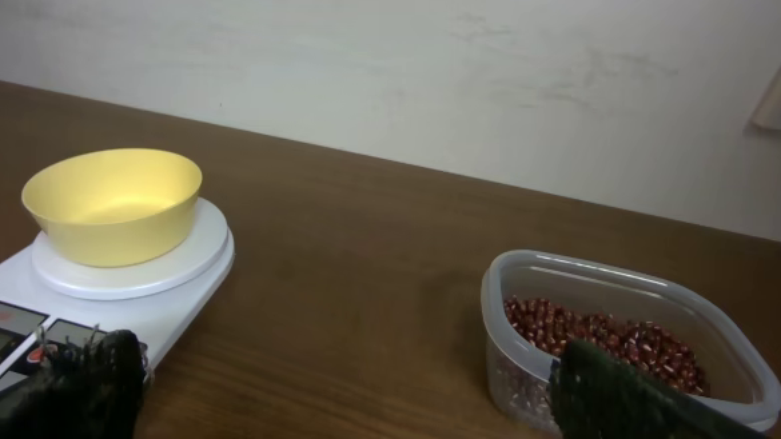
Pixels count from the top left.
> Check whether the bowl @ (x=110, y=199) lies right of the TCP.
no
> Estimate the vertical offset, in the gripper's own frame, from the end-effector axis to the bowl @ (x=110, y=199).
8.3 centimetres down
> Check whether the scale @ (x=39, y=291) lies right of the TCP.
no
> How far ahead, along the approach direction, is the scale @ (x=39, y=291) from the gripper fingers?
17.2 centimetres
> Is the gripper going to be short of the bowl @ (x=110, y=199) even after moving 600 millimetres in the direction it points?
no
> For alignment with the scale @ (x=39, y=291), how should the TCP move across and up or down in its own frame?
22.1 centimetres to the left, then 11.3 centimetres down
